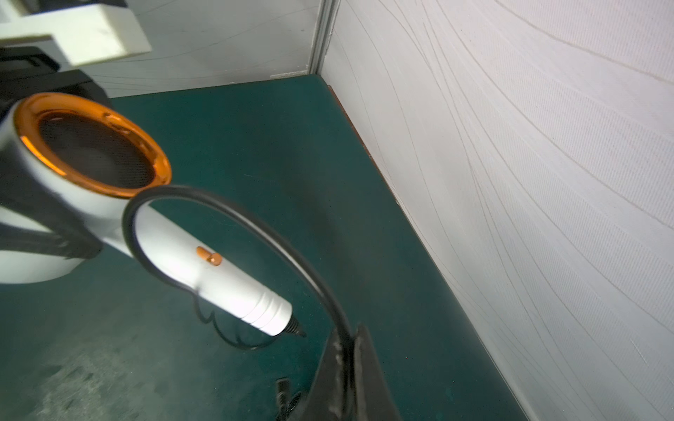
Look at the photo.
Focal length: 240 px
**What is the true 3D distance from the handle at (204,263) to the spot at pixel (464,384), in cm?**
57.2

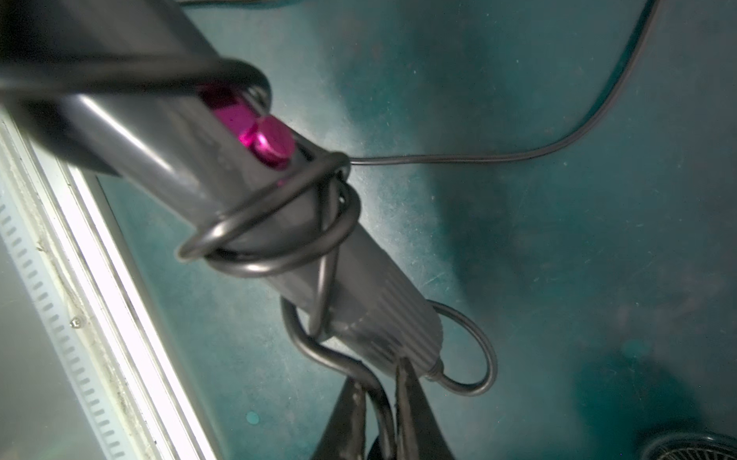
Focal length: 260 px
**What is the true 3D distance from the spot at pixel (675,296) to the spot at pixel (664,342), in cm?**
2.6

